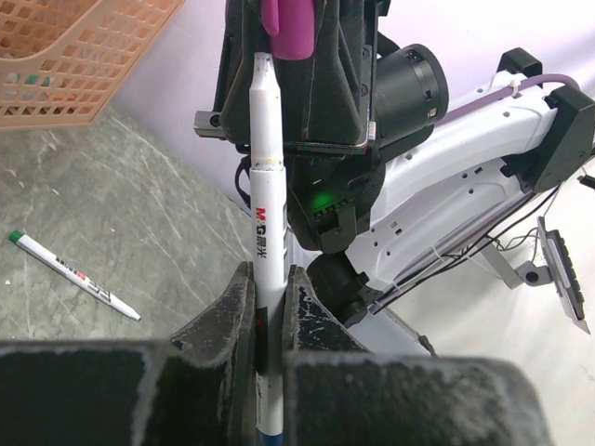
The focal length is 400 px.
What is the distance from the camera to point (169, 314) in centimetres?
41.6

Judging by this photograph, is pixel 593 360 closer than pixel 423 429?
No

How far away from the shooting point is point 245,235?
0.656 metres

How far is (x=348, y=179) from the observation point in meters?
0.294

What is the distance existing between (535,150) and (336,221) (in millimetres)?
213

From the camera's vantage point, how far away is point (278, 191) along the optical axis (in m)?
0.109

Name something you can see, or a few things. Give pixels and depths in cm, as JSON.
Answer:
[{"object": "cap", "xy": [267, 125], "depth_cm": 10.4}, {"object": "pen", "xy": [267, 186], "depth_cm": 10.8}]

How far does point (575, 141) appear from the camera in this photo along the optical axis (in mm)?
352

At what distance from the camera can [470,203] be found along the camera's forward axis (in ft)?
1.377

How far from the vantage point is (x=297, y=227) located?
1.031 ft

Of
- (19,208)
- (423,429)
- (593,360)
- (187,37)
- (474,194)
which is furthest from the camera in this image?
(593,360)

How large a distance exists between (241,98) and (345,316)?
37.4cm

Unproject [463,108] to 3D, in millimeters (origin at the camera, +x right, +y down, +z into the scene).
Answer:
(140, -97, 338)

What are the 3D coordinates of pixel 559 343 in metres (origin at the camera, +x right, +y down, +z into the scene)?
(0.858, 0.395, 1.307)

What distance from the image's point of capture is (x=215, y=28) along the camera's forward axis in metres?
0.626

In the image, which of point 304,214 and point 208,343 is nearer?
point 208,343

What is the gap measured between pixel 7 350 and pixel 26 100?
462mm

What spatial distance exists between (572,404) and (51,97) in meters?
1.869
